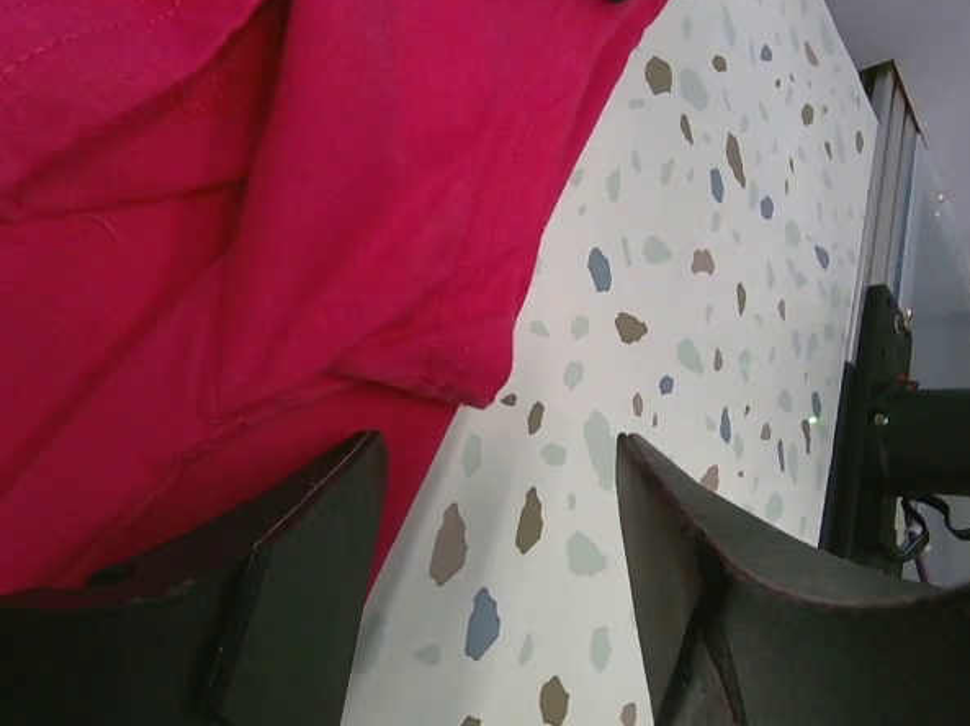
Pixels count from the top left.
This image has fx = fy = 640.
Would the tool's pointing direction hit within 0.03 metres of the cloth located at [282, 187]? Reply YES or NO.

NO

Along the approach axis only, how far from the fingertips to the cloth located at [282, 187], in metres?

0.027 metres or so.

